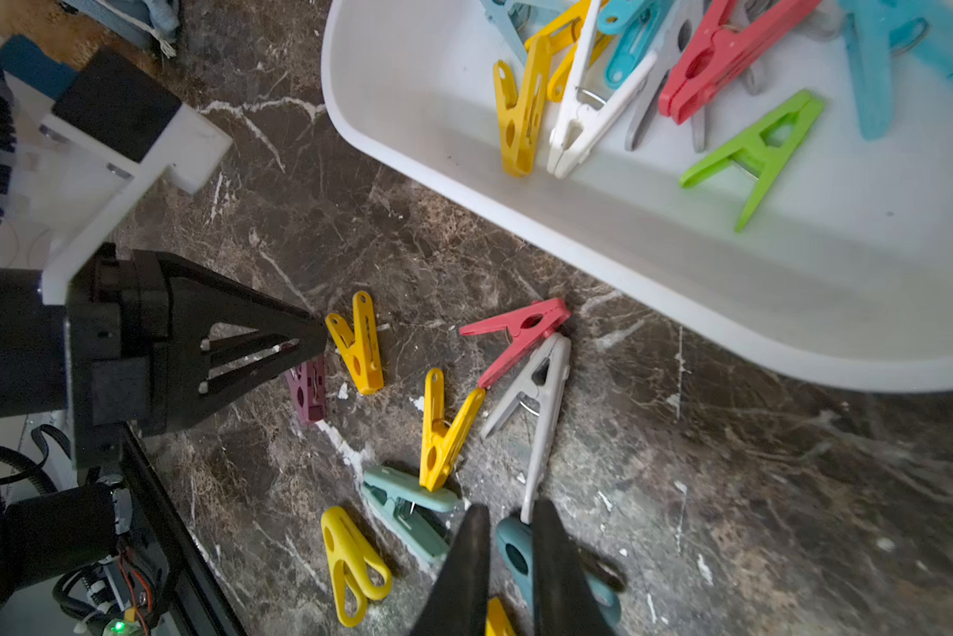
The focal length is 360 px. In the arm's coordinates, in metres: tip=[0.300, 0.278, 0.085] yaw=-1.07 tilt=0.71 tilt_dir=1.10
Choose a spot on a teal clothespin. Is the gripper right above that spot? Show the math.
Teal clothespin: pixel (514, 554)
Spot straight below the gripper: (582, 456)
Offset right in the picture ≈ -0.028 m
Offset up in the picture ≈ -0.041 m
Picture right, in the arm's axes = (cos(yaw), sin(yaw)) = (cos(-1.07), sin(-1.07)) = (0.480, -0.877)
Picture up, in the arm's axes = (-sin(yaw), cos(yaw)) = (0.877, 0.480)
Move = offset right × picture right + offset up × picture up = -0.028 × (0.480, -0.877) + (-0.041) × (0.877, 0.480) = (-0.049, 0.005) m
Target = tip + move = (0.300, 0.278) + (-0.049, 0.005) = (0.251, 0.283) m
Distance to move = √((-0.049)² + 0.005²) = 0.049 m
Lined up (within 0.02 m)? 0.049 ≥ 0.02, so no
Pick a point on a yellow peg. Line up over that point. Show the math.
Yellow peg: pixel (498, 618)
Spot straight below the gripper: (582, 456)
Offset right in the picture ≈ -0.039 m
Offset up in the picture ≈ -0.072 m
Picture right, in the arm's axes = (cos(yaw), sin(yaw)) = (cos(-1.07), sin(-1.07)) = (0.480, -0.877)
Picture up, in the arm's axes = (-sin(yaw), cos(yaw)) = (0.877, 0.480)
Move = offset right × picture right + offset up × picture up = -0.039 × (0.480, -0.877) + (-0.072) × (0.877, 0.480) = (-0.082, 0.000) m
Target = tip + move = (0.300, 0.278) + (-0.082, 0.000) = (0.218, 0.278) m
Distance to move = √((-0.082)² + 0.000²) = 0.082 m
Already lined up (within 0.02 m)? 0.082 ≥ 0.02, so no
